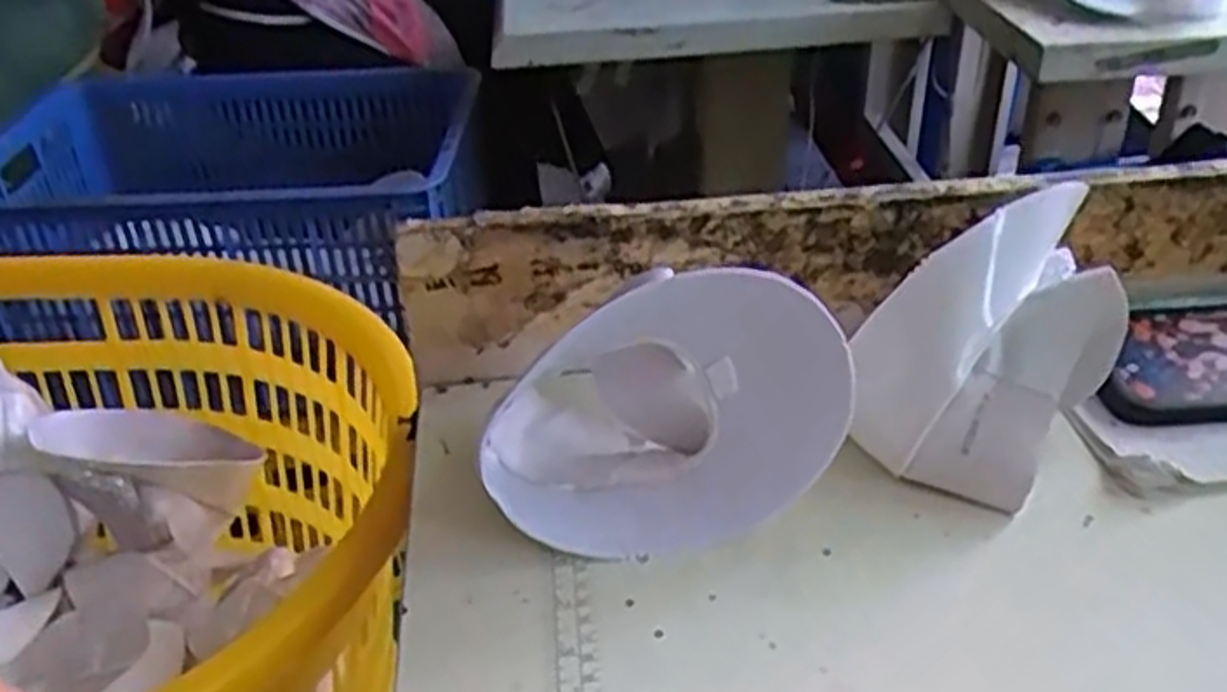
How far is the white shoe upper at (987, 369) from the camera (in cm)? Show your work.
Endpoints: (1089, 187), (898, 477)
Actual span ≈ 16.0 cm
Apparent span = sqrt((1089 - 898)^2 + (477 - 187)^2) = 347 px
Focal length ≈ 1090 px
Depth = focal length * actual span / apparent span = 1090 * 16.0 / 347 = 50.3 cm
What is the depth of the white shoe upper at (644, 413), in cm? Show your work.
Endpoints: (486, 423), (850, 423)
Actual span ≈ 16.6 cm
Apparent span = 850 - 486 = 364 px
Depth = focal length * actual span / apparent span = 1090 * 16.6 / 364 = 49.7 cm
